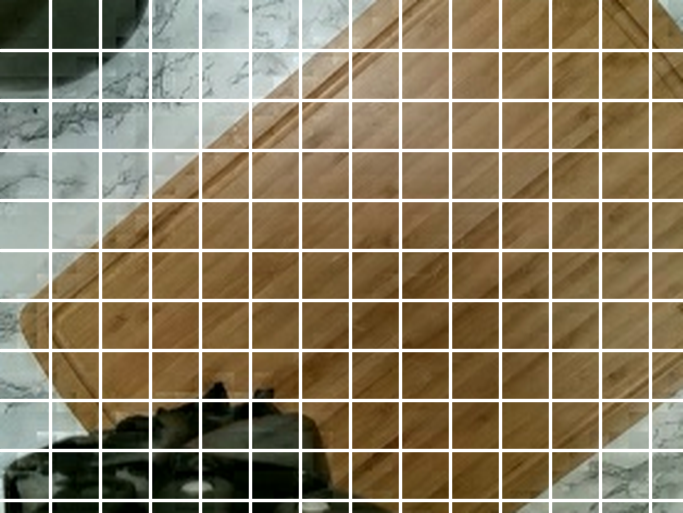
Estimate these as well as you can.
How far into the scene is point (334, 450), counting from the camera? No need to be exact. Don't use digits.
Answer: forty-seven centimetres
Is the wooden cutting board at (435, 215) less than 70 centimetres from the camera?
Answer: yes
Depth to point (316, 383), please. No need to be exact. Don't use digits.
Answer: forty-seven centimetres
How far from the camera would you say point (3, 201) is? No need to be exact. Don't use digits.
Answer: forty-seven centimetres
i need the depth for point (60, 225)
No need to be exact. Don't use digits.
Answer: forty-seven centimetres
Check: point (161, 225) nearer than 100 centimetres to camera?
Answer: yes
